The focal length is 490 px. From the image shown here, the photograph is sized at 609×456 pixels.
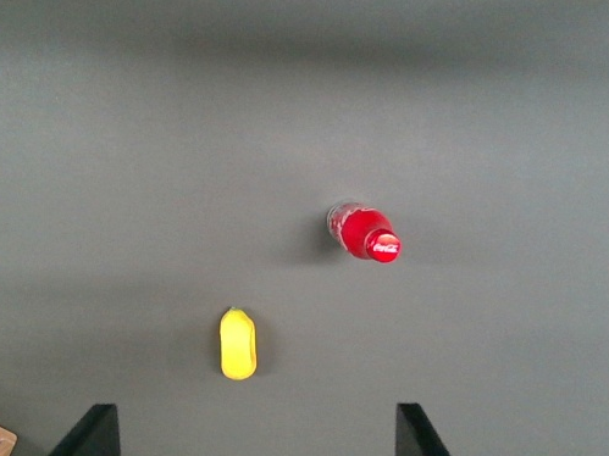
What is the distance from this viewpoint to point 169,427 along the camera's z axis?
0.623 m

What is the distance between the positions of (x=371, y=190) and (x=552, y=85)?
247 mm

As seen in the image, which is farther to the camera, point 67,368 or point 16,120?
point 67,368

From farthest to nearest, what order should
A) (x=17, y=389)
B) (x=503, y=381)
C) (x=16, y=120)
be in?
(x=503, y=381) → (x=17, y=389) → (x=16, y=120)

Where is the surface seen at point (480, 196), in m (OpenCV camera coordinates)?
(0.217, -0.038, 0.614)

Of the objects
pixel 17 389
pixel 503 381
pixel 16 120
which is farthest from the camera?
pixel 503 381

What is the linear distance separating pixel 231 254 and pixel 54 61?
0.296 m

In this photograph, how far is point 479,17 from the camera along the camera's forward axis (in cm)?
58.6

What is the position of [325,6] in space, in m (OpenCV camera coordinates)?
(0.023, -0.252, 0.566)

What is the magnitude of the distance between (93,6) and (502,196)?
0.527m

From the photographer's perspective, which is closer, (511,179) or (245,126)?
(245,126)

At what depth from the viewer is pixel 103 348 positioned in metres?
0.599

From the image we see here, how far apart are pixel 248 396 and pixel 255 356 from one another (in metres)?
0.072

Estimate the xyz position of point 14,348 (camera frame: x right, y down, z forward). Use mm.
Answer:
(-363, 151, 589)

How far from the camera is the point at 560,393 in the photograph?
0.673 meters

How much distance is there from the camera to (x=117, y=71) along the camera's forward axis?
55.3cm

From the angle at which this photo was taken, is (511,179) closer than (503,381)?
Yes

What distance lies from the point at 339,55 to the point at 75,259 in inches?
15.70

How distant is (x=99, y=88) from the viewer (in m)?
0.554

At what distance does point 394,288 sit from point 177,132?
1.081 ft

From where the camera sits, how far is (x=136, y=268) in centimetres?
58.5

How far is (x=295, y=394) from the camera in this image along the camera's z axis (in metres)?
0.631

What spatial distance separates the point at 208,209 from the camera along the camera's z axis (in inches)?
22.99
